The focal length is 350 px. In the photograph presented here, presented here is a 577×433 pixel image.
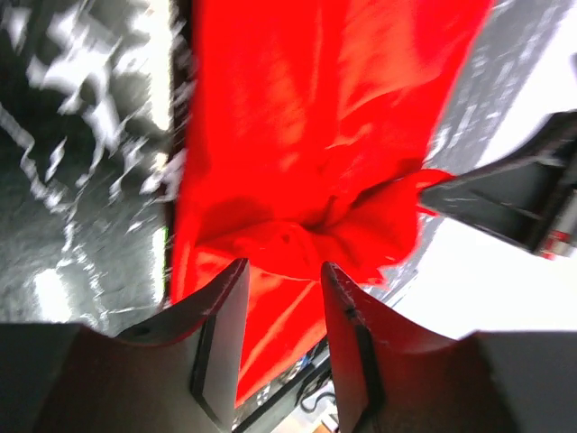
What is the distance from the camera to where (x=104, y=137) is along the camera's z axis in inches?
4.53

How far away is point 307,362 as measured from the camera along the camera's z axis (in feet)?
1.68

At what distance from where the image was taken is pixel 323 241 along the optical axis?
226 millimetres

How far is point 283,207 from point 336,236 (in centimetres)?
5.5

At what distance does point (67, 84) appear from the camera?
0.10 meters

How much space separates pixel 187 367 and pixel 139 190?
0.10 meters

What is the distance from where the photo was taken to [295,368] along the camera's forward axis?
0.48 meters

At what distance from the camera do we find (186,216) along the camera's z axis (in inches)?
6.18

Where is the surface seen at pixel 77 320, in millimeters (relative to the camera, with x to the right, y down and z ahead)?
(-92, 44, 151)

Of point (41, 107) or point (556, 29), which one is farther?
point (556, 29)

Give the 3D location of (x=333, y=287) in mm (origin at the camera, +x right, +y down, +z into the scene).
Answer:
(14, 21, 111)

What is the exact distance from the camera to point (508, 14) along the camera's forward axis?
12.32 inches

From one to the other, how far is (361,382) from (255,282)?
150 millimetres

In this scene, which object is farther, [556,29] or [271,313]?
[556,29]

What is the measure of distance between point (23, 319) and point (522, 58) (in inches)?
21.53

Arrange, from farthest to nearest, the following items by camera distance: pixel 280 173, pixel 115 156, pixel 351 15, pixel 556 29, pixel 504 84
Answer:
pixel 556 29 → pixel 504 84 → pixel 280 173 → pixel 351 15 → pixel 115 156

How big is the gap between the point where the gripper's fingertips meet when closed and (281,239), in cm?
4.6

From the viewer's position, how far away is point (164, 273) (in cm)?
17.5

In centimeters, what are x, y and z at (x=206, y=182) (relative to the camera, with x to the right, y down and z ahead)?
(-3.7, -1.6, 15.4)

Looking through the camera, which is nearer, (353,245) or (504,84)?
(353,245)

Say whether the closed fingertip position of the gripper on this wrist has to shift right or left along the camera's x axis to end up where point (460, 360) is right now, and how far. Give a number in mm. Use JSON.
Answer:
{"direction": "right", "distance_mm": 19}

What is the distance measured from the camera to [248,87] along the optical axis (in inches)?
5.53

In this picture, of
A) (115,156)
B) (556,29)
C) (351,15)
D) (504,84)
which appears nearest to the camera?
(115,156)

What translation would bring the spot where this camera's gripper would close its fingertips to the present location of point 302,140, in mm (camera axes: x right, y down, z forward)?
(8, -60, 32)

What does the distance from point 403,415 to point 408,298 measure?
34.77 inches

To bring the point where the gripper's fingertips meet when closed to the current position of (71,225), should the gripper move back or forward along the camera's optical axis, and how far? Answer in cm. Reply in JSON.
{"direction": "back", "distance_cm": 2.5}

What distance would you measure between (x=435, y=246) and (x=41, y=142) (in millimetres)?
776
